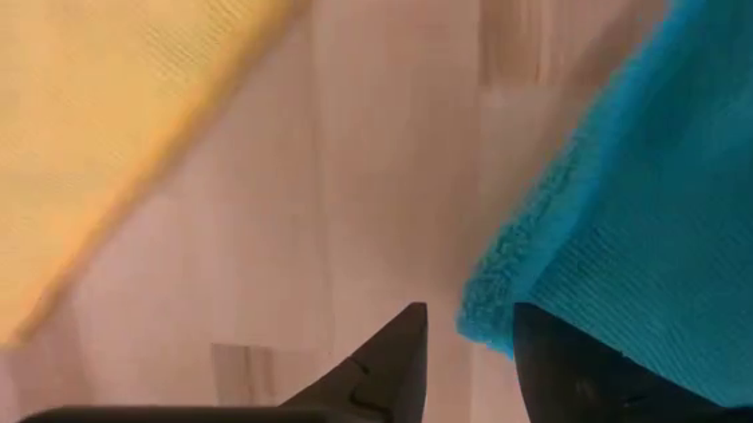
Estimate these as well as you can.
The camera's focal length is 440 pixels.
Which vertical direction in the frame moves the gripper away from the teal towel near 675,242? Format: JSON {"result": "down"}
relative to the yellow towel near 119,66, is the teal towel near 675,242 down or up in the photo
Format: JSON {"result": "down"}
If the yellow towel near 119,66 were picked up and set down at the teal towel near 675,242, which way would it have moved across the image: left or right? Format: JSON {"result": "right"}
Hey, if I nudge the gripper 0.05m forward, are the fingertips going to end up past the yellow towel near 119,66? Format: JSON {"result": true}
